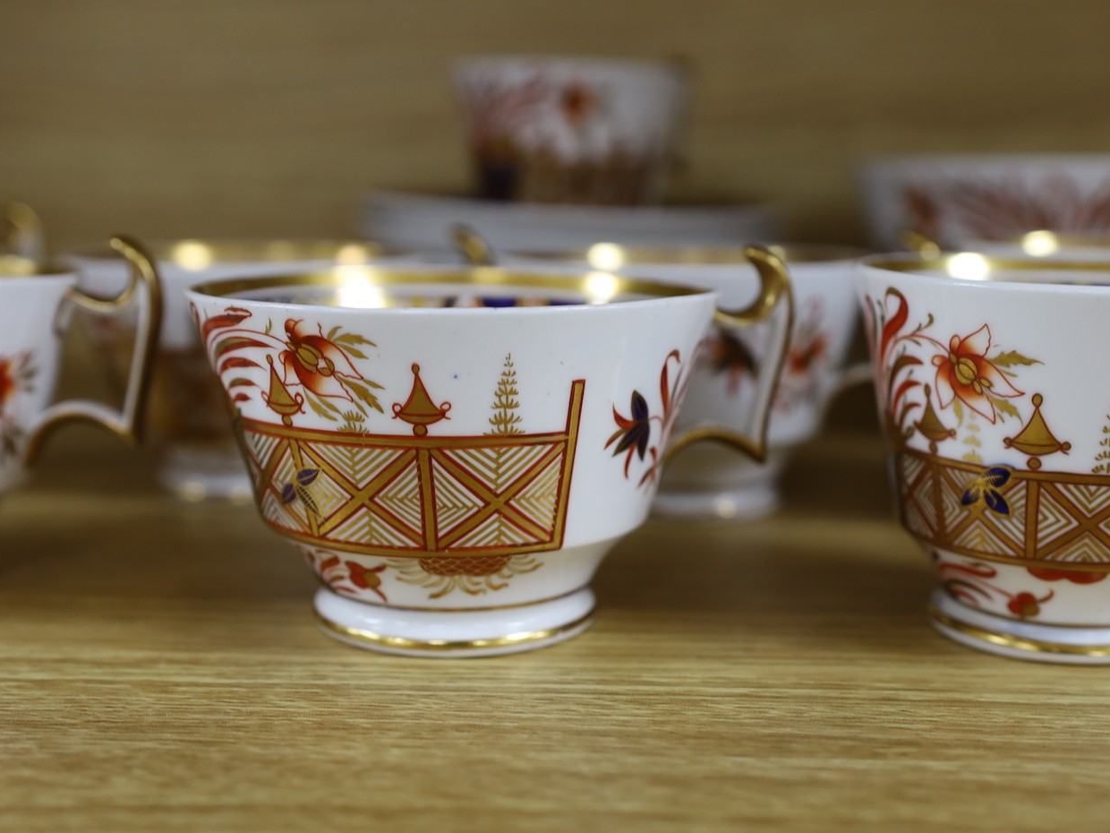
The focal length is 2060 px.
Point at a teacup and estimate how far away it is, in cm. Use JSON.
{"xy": [461, 437], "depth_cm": 35.6}
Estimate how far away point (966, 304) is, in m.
0.36
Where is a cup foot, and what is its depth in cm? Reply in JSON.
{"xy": [452, 625], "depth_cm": 37.7}
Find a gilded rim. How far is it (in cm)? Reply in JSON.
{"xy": [440, 279], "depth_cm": 42.1}
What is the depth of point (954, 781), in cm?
32.8
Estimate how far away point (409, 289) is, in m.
0.42
